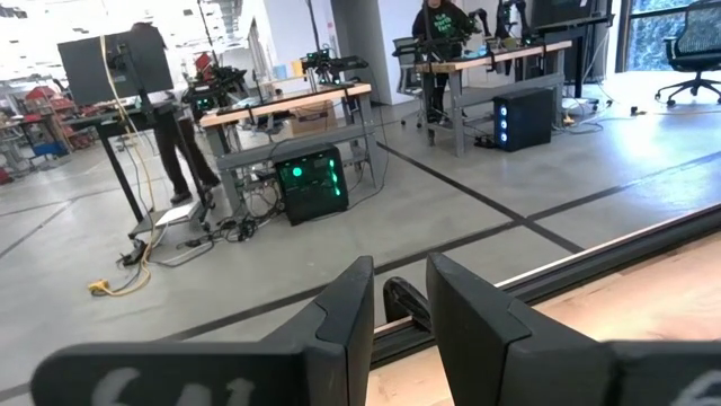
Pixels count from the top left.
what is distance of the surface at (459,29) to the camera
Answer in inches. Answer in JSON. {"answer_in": 145.1}
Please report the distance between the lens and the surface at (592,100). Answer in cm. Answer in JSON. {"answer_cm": 404.0}
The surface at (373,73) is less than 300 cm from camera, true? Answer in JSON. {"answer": false}
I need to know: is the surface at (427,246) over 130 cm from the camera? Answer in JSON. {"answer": true}
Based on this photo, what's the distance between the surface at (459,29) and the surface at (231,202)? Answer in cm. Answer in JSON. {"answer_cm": 279.7}
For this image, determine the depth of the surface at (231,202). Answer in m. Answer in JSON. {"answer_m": 2.781}
